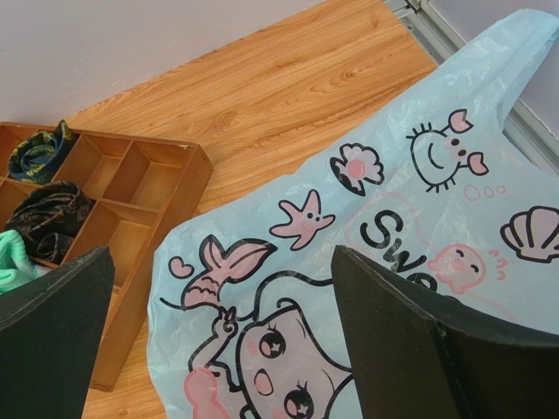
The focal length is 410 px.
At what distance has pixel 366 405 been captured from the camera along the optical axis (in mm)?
120

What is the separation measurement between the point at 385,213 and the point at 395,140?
0.214 feet

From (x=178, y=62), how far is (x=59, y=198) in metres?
0.275

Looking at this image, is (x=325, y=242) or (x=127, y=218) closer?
(x=325, y=242)

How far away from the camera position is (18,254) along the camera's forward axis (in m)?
0.379

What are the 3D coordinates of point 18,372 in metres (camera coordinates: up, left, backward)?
(-0.033, 0.052, -0.075)

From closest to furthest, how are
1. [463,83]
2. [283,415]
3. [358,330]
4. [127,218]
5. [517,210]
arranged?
[358,330] < [283,415] < [517,210] < [463,83] < [127,218]

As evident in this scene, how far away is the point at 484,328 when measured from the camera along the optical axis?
3.21 inches

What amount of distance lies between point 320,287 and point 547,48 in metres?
0.298

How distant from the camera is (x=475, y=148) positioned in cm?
37.6

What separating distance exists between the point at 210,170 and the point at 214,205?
4.4 cm

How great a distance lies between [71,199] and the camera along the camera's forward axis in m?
0.419

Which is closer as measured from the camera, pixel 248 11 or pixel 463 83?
pixel 463 83

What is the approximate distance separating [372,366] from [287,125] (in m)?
0.396

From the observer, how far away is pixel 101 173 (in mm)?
511

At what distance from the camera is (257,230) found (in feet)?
1.206

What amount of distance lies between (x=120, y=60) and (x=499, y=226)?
49.7 cm

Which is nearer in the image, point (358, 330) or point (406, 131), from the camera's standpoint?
point (358, 330)

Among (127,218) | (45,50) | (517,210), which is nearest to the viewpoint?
(517,210)

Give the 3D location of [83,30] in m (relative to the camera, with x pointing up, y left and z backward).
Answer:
(0.234, 0.255, -0.504)

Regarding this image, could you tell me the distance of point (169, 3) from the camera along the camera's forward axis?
51.3 cm

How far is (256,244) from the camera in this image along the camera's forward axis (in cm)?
36.7

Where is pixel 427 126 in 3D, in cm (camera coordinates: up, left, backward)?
(7.3, -12.8, -38.1)
